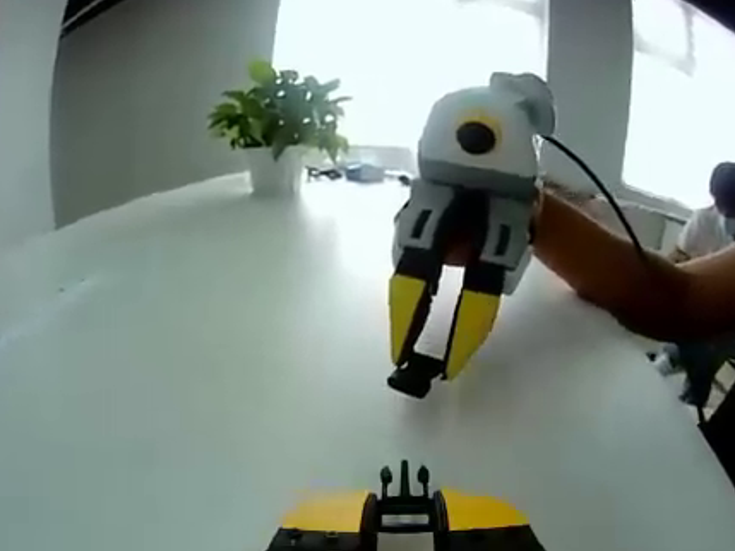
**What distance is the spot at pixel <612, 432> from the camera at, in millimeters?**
158 millimeters

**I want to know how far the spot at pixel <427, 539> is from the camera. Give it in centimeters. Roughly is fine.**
11 centimeters

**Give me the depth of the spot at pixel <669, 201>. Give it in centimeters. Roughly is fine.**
184 centimeters

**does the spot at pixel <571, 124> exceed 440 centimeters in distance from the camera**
No

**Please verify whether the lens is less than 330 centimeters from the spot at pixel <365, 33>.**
Yes

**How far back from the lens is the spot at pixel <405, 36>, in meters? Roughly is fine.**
1.94 meters

